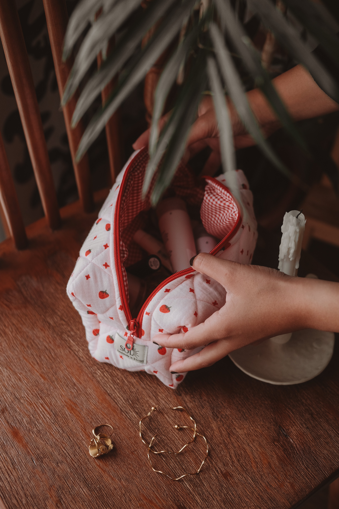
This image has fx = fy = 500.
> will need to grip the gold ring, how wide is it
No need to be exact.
The gold ring measures 20 millimetres across.
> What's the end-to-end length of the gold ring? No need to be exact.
Measured end to end, the gold ring is approximately 31 millimetres.
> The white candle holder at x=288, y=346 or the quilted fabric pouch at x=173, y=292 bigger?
Comparing the white candle holder at x=288, y=346 and the quilted fabric pouch at x=173, y=292, the one that measures more along its longest axis is the quilted fabric pouch.
